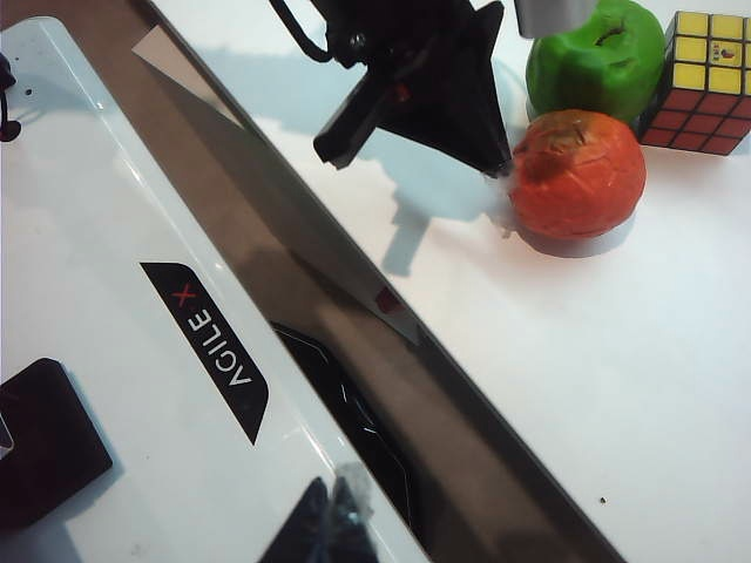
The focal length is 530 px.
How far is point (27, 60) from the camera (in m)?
0.44
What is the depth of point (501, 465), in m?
1.03
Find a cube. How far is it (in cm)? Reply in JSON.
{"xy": [697, 112], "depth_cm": 31.7}
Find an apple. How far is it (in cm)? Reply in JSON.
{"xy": [603, 65], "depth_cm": 29.9}
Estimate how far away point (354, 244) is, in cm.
35.8
